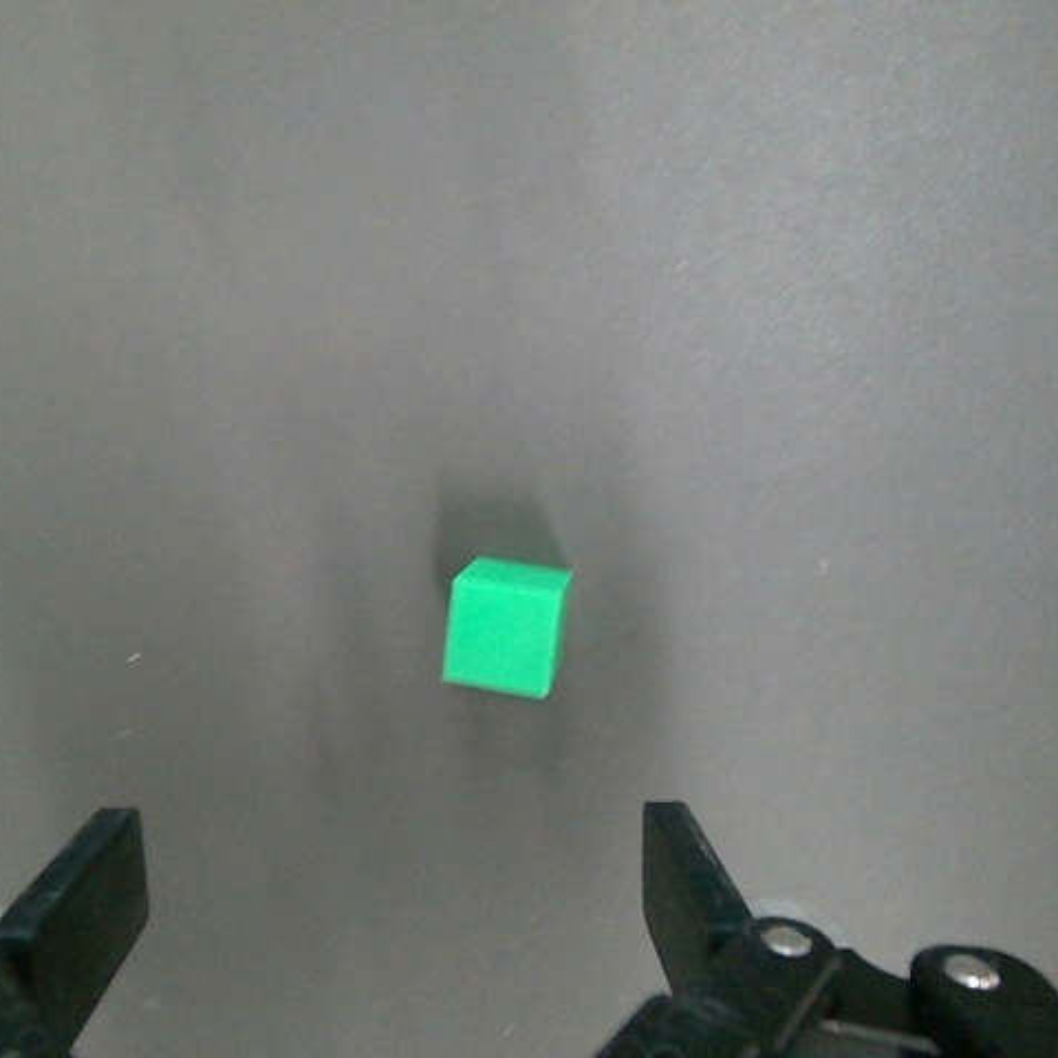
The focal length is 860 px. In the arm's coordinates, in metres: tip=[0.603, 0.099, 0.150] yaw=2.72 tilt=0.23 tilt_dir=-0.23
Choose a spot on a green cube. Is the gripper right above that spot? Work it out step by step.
Green cube: at (510, 605)
Where the gripper would land: (502, 680)
Error right in the image ≈ 0.003 m
Error up in the image ≈ 0.024 m
Image right, in the arm's axes = (cos(yaw), sin(yaw)) = (cos(2.72), sin(2.72)) = (-0.912, 0.409)
Image up, in the arm's axes = (-sin(yaw), cos(yaw)) = (-0.409, -0.912)
Move = error right × image right + error up × image up = 0.003 × (-0.912, 0.409) + 0.024 × (-0.409, -0.912) = (-0.013, -0.021) m
Goal = tip + move = (0.603, 0.099) + (-0.013, -0.021) = (0.590, 0.078) m
Distance to move = √((-0.013)² + (-0.021)²) = 0.025 m
Lined up (within 0.02 m)? 0.025 ≥ 0.02, so no
